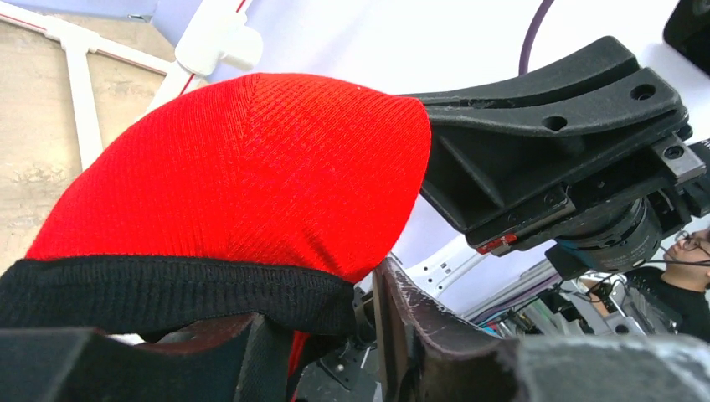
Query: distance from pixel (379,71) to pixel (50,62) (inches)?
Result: 21.5 inches
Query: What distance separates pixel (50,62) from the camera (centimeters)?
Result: 54.0 centimeters
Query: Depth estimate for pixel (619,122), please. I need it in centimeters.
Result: 13.7 centimeters
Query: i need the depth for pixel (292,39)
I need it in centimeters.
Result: 75.9 centimeters
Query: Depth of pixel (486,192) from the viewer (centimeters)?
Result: 16.7 centimeters
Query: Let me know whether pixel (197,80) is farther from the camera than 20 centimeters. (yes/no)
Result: yes
